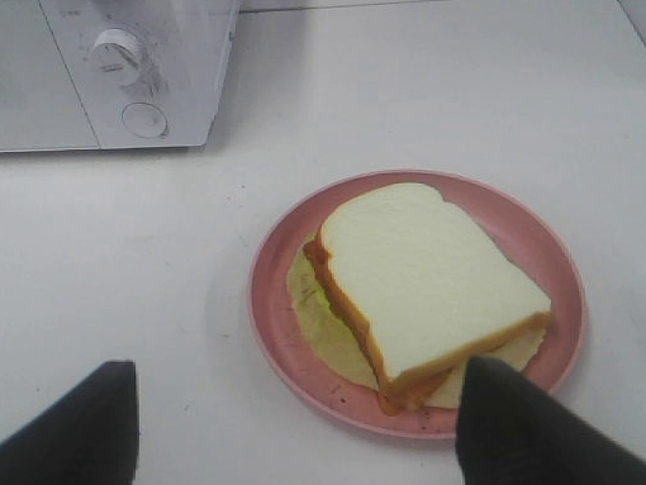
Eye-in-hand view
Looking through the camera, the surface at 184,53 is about 46.4 centimetres away.
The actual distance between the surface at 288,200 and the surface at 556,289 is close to 20.9 centimetres.
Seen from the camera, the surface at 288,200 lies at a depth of 50.5 centimetres.
